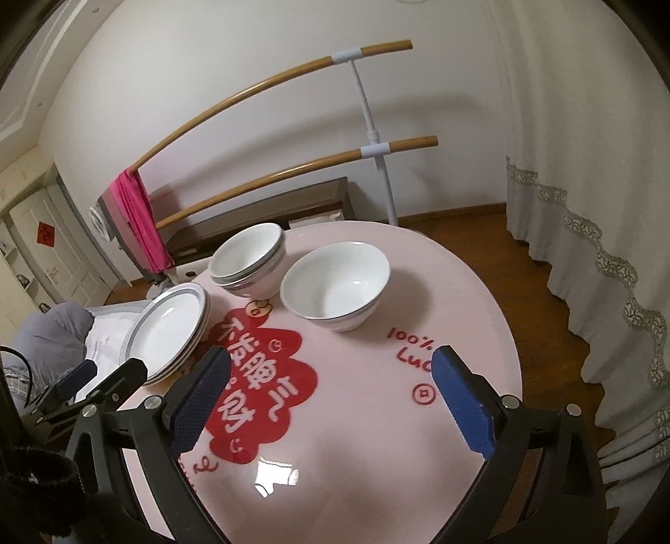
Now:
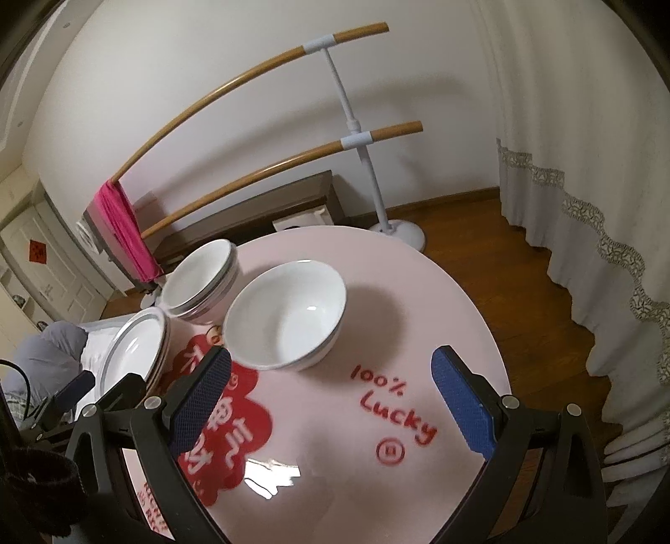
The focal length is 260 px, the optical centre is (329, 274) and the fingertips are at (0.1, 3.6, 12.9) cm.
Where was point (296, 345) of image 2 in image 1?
[339, 312]
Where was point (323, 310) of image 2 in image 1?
[366, 284]
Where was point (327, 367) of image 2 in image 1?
[365, 330]
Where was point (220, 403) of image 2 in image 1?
[262, 365]
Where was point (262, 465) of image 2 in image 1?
[307, 415]
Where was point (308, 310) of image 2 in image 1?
[353, 283]
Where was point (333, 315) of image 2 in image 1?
[376, 287]
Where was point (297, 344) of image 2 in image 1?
[341, 308]
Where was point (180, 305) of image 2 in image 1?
[229, 275]
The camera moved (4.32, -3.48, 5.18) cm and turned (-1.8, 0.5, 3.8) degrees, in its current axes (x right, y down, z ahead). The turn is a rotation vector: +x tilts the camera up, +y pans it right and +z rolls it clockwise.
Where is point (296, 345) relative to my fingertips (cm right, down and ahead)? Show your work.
Match in image 1: (339, 312)
Lens distortion: small
Corrected for the turn = (339, 312) rotated by (1.8, -0.5, -3.8) degrees = (339, 303)
Disparity in x = 339 - 296 = 43 px
Pixels from centre = 339 - 329 = 10 px
Depth = (focal length * move right - pixels from centre * move ahead) / disparity = (260 * 4.32 - 10 * 5.18) / 43 = (1123.2 - 51.8) / 43 = 1071.4 / 43 = 24.9 cm
Right of the camera ~ -3.3 cm
Down from the camera ~ 7.1 cm
From the fingertips = (right, down, depth) - fingertips = (-3.3, 7.1, 24.9) - (0.1, 3.6, 12.9) = (-3.4, 3.5, 12.0) cm
Between the fingers? no
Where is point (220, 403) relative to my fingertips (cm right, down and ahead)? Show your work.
Match in image 1: (262, 365)
Lens distortion: too large to triangulate
Depth ~ 23.5 cm
Right of the camera ~ -11.7 cm
Down from the camera ~ 13.8 cm
From the fingertips = (right, down, depth) - fingertips = (-11.7, 13.8, 23.5) - (0.1, 3.6, 12.9) = (-11.8, 10.2, 10.6) cm
Between the fingers? no
